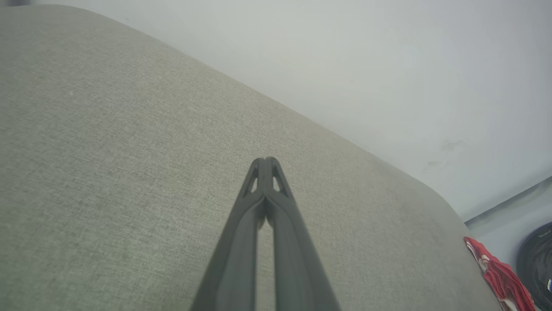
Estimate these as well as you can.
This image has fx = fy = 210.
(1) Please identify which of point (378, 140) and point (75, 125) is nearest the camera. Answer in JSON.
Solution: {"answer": "point (75, 125)"}
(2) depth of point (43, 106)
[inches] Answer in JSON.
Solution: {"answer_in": 7.3}
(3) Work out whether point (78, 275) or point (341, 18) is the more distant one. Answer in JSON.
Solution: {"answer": "point (341, 18)"}
